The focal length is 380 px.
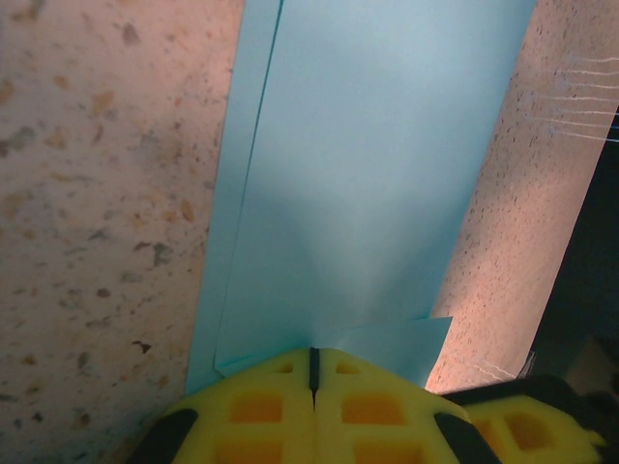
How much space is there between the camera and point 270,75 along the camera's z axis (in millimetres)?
61

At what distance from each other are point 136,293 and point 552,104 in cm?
24.0

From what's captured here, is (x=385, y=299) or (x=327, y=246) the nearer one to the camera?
(x=327, y=246)

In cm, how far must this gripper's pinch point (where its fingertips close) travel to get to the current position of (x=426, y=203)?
6.3

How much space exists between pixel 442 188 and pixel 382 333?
0.053 meters

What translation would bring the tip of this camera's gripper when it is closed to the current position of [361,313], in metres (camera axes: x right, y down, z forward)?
(0.014, -0.010, 0.017)

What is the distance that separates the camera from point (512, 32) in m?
0.133

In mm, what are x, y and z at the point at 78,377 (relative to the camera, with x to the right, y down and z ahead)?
(-32, 20, 52)

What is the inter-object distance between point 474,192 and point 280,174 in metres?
0.113

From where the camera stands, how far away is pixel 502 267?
0.239 metres

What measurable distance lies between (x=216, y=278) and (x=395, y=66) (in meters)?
0.062

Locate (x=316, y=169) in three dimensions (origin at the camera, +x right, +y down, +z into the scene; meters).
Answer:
(0.001, -0.013, 0.076)

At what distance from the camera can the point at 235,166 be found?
0.061 meters

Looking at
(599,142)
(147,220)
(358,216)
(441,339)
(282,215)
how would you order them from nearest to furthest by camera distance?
(147,220)
(282,215)
(358,216)
(441,339)
(599,142)

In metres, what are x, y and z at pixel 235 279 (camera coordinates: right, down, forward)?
(-0.013, 0.009, 0.069)

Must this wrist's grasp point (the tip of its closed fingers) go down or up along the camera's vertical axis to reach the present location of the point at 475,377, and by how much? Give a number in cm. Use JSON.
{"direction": "down", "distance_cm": 7.8}

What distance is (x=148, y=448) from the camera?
54 mm

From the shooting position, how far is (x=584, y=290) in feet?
1.963

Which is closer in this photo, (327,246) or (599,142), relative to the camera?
(327,246)

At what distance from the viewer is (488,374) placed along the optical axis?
33.7 cm

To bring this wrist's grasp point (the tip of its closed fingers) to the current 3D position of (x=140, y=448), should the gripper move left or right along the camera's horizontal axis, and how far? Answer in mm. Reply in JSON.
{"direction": "left", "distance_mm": 26}

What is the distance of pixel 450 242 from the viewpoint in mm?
151

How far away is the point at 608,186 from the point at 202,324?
69.2 centimetres

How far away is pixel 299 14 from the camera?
0.061 metres

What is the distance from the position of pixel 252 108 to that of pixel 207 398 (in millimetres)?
51

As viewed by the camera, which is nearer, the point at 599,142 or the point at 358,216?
the point at 358,216

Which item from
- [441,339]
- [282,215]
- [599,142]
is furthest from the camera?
[599,142]
